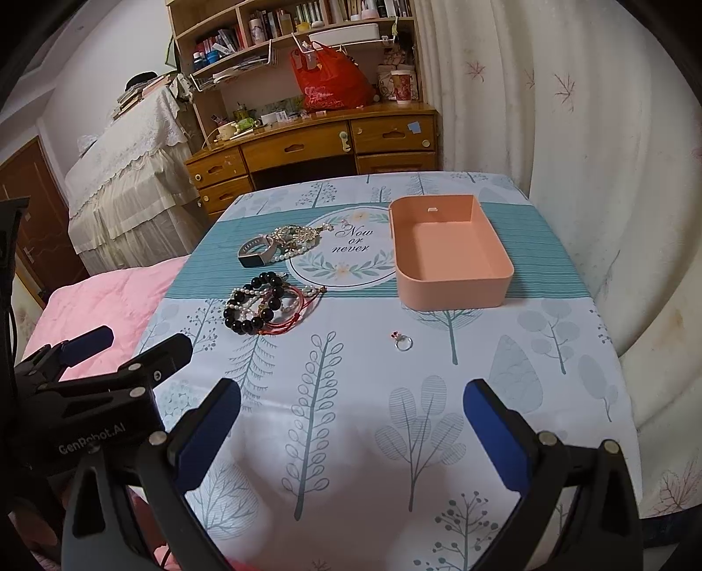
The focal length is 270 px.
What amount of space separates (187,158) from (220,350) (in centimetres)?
137.6

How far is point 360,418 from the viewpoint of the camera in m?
0.220

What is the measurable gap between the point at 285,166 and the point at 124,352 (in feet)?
3.219

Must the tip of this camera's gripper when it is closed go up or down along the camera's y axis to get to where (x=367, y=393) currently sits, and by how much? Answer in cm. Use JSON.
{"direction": "down", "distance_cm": 4.6}

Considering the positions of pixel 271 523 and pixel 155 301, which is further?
pixel 155 301

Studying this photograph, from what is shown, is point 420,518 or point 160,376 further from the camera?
point 420,518

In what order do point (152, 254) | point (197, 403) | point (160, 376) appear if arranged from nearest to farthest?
point (160, 376)
point (197, 403)
point (152, 254)

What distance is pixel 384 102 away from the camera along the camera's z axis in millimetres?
1046

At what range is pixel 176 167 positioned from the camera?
107.1cm

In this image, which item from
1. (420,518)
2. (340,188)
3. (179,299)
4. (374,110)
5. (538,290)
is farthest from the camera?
(374,110)

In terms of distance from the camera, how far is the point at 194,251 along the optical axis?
47.1 centimetres

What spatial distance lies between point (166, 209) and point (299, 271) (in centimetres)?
123.9

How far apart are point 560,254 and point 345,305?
0.327 m

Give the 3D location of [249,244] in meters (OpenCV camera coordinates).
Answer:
(-0.171, -0.097, 0.415)

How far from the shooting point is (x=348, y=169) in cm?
105.8

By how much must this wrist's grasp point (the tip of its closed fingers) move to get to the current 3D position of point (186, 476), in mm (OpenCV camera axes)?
(-51, 16, -73)

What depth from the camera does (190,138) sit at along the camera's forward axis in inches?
42.11

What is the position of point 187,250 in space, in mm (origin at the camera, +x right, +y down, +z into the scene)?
(-927, -293, 1284)

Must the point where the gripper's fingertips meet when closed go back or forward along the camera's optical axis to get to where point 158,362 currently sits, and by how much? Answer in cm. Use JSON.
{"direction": "back", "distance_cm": 2.3}

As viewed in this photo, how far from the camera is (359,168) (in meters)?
1.035

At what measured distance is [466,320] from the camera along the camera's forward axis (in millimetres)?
268

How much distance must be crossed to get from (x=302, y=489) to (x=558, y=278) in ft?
1.245

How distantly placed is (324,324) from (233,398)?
0.657 ft

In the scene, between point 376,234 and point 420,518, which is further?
point 376,234

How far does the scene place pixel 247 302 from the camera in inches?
13.47

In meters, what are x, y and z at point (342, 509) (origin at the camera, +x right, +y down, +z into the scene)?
(-0.008, 0.164, 0.168)

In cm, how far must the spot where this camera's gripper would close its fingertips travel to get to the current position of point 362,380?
12.2
